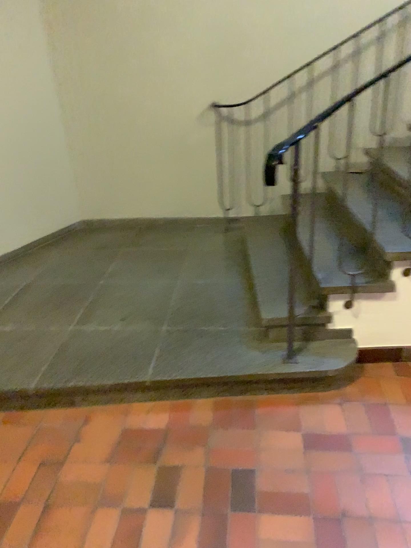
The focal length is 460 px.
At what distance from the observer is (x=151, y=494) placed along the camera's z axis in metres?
1.78

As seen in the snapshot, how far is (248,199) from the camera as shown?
4008 millimetres

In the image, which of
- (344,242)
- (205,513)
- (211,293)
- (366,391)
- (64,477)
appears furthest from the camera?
(211,293)

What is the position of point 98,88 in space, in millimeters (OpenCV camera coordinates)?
(-867, -1473, 3732)

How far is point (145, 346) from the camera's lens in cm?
243

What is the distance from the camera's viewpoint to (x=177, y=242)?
12.3 feet

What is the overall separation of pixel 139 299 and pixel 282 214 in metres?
1.64

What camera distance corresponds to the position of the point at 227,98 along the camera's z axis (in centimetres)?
367

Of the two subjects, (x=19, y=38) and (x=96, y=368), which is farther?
(x=19, y=38)

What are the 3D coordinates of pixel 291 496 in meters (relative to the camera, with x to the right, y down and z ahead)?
(0.33, 0.87, 1.74)

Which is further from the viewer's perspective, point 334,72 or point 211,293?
point 334,72

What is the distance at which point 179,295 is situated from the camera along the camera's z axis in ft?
9.57

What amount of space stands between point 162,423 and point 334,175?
2420 millimetres

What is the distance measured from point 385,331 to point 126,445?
1.42 meters

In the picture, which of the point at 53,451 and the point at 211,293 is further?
the point at 211,293

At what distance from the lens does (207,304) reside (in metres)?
2.80

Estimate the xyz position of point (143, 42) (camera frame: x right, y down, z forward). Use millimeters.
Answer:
(-476, -1753, 3555)

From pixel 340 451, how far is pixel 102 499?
3.22 ft

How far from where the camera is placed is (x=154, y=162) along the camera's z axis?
3955 millimetres

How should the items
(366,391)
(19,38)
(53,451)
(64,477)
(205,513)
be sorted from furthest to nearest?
(19,38)
(366,391)
(53,451)
(64,477)
(205,513)

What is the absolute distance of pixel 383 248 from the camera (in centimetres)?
228

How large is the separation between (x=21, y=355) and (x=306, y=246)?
5.21 feet

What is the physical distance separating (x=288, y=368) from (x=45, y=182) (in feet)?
8.76
